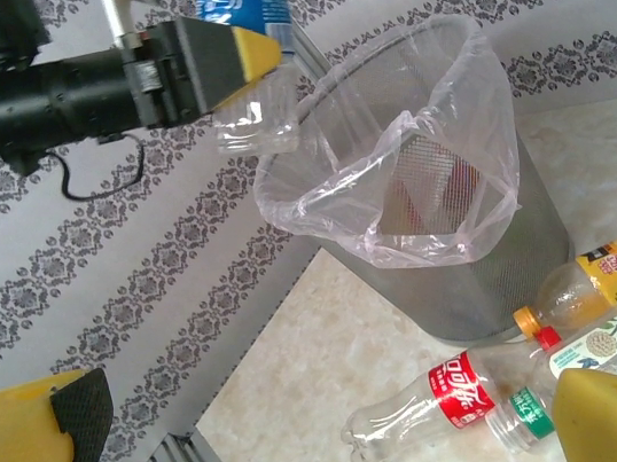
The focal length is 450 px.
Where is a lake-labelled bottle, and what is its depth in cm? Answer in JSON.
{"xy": [450, 397], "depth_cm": 42.3}
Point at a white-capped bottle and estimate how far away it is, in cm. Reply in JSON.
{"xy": [258, 122], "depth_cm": 32.3}
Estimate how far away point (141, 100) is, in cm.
28.3
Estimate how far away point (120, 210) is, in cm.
75.5
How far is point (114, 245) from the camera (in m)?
0.75
